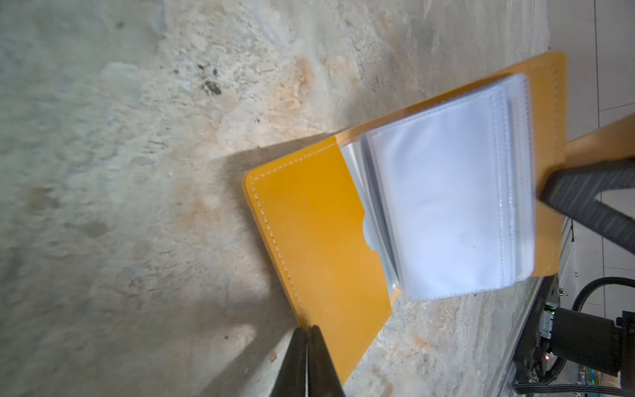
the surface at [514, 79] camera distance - 3.6 in
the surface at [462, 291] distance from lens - 5.0 in
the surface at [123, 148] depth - 2.8 in
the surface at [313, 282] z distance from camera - 3.9 in
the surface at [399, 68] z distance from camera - 5.9 in
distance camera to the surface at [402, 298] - 6.1 in
